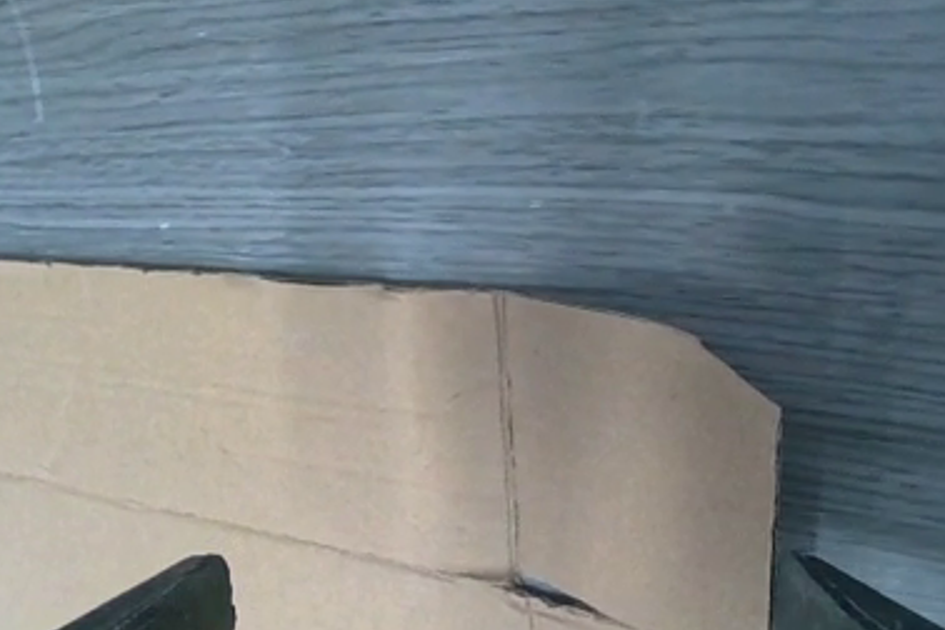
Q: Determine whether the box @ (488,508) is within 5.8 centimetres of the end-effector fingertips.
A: yes
